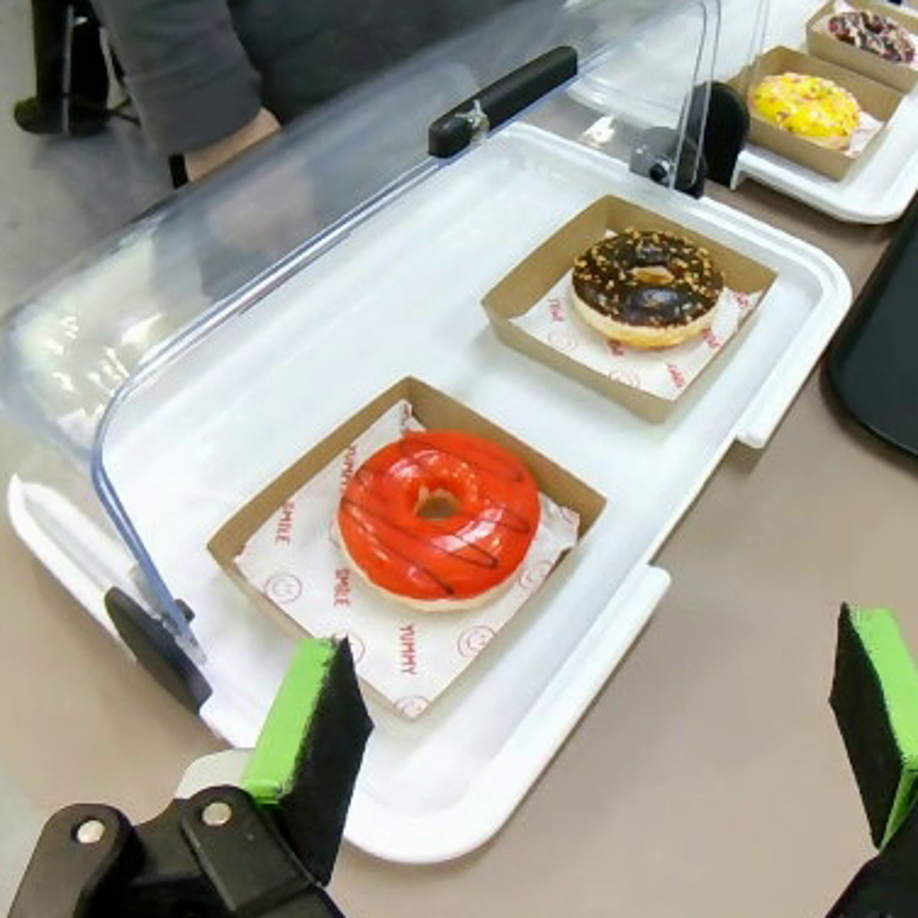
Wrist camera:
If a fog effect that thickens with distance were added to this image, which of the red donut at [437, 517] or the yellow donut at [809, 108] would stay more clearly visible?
the red donut
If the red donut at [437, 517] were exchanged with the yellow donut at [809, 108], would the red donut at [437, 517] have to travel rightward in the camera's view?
yes
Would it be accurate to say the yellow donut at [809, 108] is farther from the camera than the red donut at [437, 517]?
yes
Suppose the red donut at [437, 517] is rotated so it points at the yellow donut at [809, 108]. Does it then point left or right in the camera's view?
right
